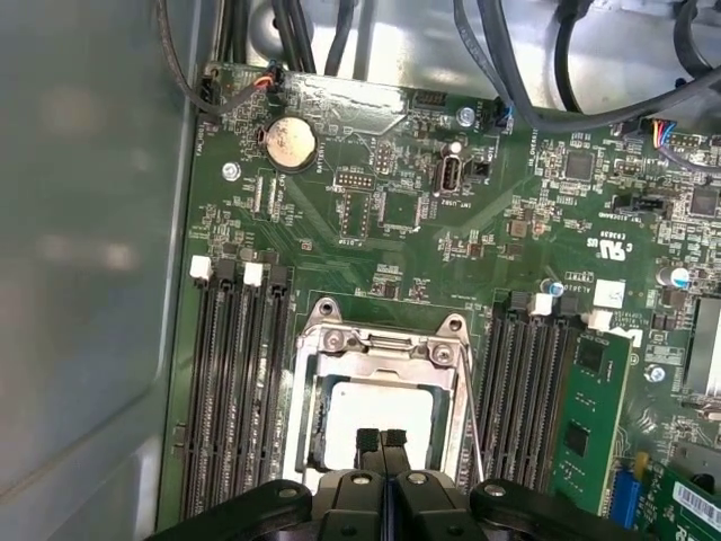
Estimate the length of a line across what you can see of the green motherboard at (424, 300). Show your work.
Real span ≈ 22.5 cm
Edge pixels: (180, 300), (696, 300)
Apparent span = 696 − 180 = 516 px
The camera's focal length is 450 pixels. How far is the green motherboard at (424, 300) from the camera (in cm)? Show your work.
Depth = focal length × real span ÷ apparent span = 450 × 22.5 ÷ 516 = 19.6 cm
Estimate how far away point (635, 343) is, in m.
0.196
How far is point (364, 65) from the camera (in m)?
0.199
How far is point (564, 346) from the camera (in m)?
0.190
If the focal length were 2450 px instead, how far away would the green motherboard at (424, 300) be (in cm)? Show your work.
Depth = focal length × real span ÷ apparent span = 2450 × 22.5 ÷ 516 = 106.8 cm
